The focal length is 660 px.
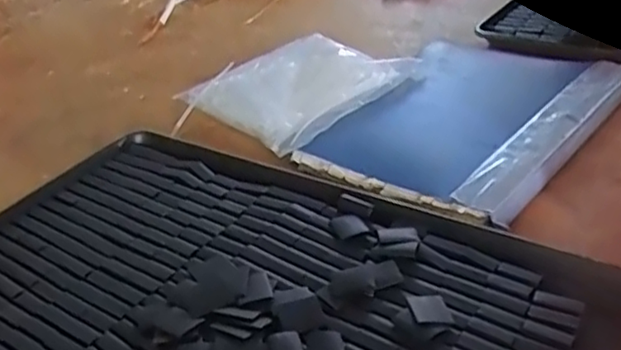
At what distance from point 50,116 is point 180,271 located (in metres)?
0.406

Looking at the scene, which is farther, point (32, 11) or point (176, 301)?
point (32, 11)

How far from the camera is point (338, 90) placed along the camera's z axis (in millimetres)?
715

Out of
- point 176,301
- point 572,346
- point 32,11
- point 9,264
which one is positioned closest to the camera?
point 572,346

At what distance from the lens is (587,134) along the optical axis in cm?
63.4

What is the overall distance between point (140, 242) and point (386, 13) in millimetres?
615

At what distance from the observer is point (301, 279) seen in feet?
1.634

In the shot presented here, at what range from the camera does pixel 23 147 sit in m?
0.779

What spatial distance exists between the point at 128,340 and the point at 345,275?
6.40 inches

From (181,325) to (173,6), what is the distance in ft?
2.516

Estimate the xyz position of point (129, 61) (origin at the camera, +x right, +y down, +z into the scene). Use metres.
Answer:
(-0.262, -0.164, 0.951)

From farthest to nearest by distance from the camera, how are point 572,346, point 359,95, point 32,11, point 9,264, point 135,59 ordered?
point 32,11 → point 135,59 → point 359,95 → point 9,264 → point 572,346

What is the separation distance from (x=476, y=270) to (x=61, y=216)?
374mm

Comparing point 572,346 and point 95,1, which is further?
point 95,1

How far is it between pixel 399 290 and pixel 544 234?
0.144 meters

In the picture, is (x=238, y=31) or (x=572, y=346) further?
(x=238, y=31)

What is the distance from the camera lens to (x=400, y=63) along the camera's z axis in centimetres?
76.2

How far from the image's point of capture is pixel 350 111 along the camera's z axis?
69.3 cm

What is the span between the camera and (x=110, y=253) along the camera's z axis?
553mm

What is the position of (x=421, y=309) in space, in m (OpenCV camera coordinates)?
(0.076, 0.092, 0.453)

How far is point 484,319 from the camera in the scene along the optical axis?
0.446 metres

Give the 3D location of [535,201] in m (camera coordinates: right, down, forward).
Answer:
(0.195, 0.023, 0.570)

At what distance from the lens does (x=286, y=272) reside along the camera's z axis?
50.6cm
